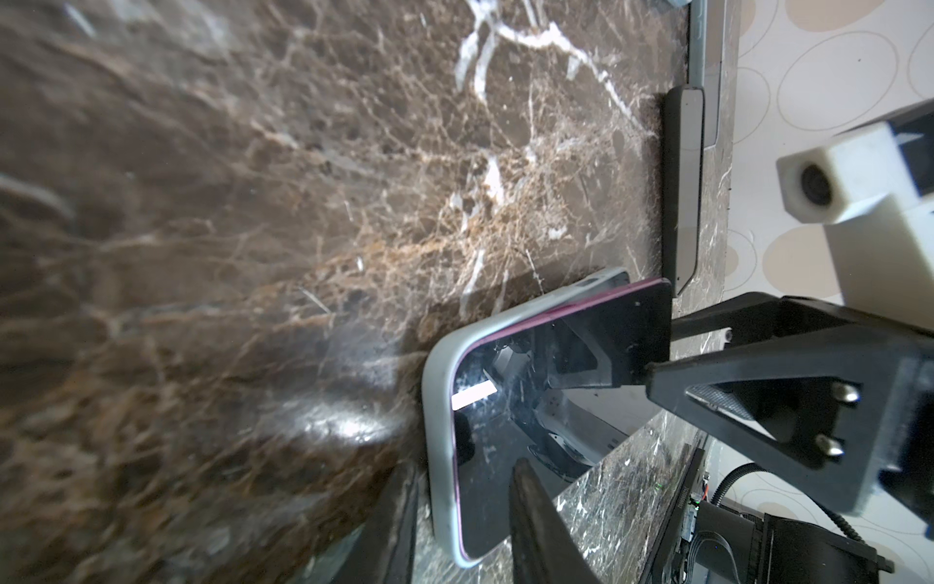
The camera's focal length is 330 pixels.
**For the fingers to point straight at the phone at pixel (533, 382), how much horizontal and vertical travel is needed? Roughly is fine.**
0.03 metres right, 0.01 metres up.

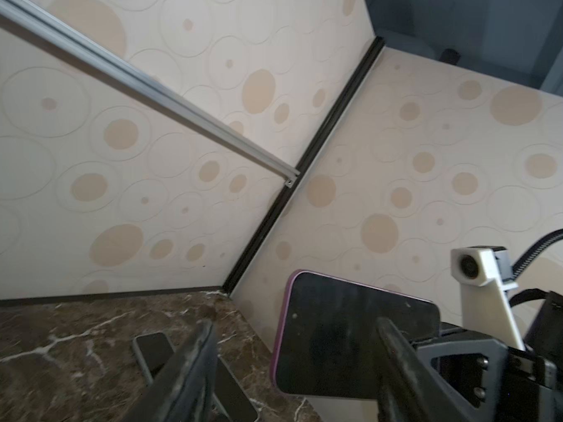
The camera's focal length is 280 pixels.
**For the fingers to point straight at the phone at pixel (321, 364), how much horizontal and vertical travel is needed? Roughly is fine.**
0.02 metres right, 0.10 metres down.

